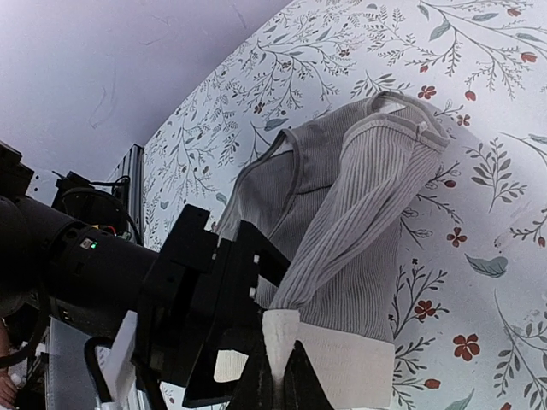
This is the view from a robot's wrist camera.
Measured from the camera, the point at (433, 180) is 18.3 cm away.
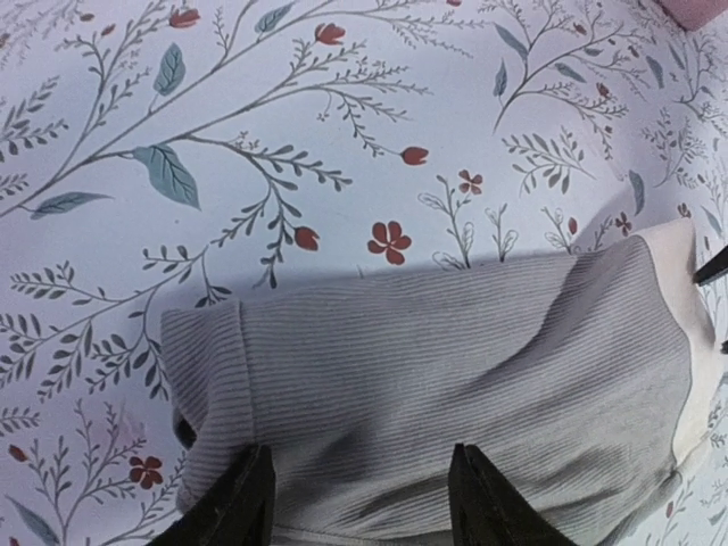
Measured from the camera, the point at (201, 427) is 9.8 cm away.
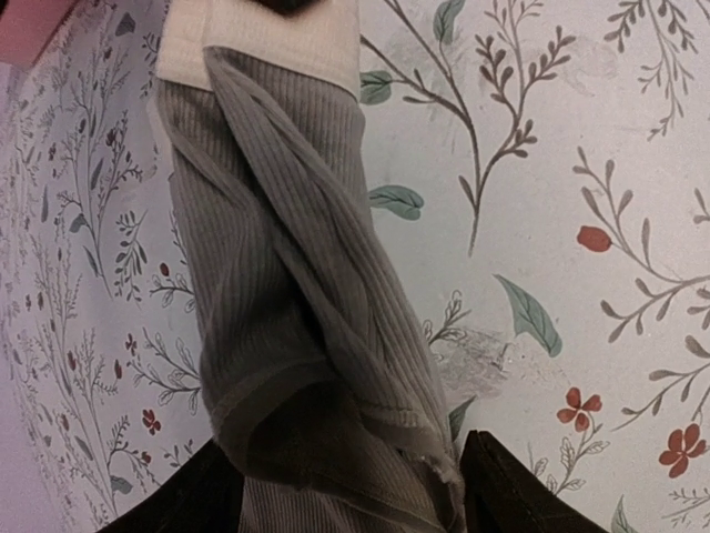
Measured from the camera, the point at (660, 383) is 8.9 cm away.
